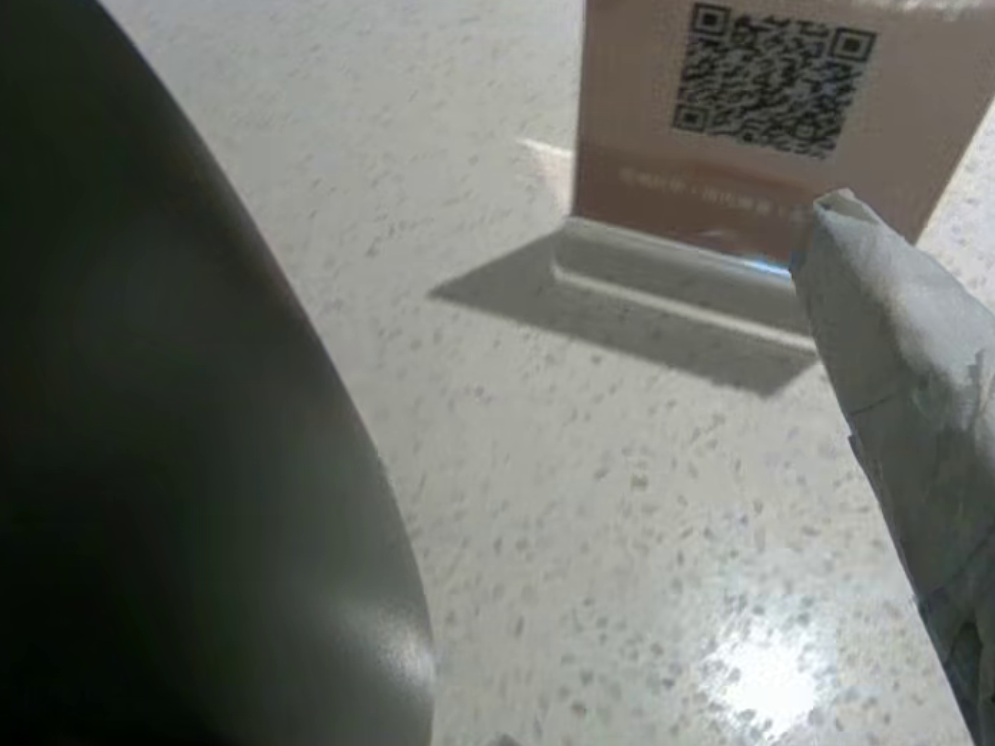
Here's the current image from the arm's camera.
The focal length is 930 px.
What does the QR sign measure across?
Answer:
Around 4.2 centimeters
